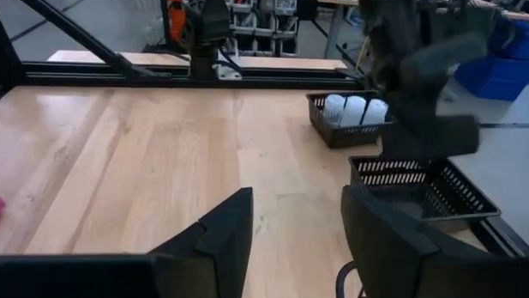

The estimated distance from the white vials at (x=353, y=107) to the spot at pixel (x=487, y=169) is 76.6 inches.
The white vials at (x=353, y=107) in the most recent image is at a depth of 19.3 inches.
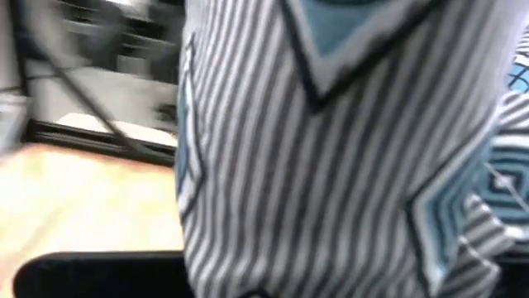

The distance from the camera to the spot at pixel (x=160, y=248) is 18.2 inches.
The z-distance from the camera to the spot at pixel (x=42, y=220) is 17.6 inches.
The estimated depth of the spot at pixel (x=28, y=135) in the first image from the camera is 17.3 inches.
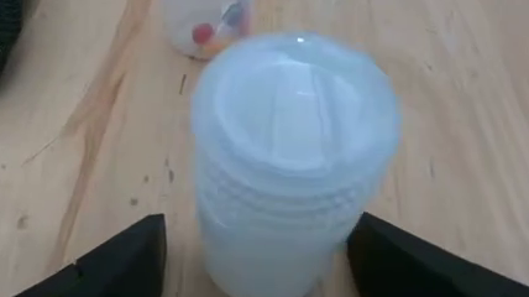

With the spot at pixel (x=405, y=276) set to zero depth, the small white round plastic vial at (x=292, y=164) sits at -0.8 inches.
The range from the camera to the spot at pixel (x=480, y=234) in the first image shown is 13.7 inches.
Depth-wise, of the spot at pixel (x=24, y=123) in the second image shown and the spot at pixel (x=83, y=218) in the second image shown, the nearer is the spot at pixel (x=83, y=218) in the second image shown.
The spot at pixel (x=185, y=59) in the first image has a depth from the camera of 26.3 inches.
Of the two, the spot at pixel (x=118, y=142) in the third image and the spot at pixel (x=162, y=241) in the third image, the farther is the spot at pixel (x=118, y=142) in the third image.
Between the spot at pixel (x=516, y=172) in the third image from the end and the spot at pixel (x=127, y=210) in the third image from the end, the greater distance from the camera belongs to the spot at pixel (x=516, y=172) in the third image from the end.
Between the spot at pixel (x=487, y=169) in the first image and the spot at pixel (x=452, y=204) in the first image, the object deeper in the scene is the spot at pixel (x=487, y=169) in the first image.
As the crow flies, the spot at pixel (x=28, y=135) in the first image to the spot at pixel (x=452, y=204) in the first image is 25.3 inches.
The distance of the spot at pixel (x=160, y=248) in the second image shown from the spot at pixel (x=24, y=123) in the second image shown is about 17.4 inches.
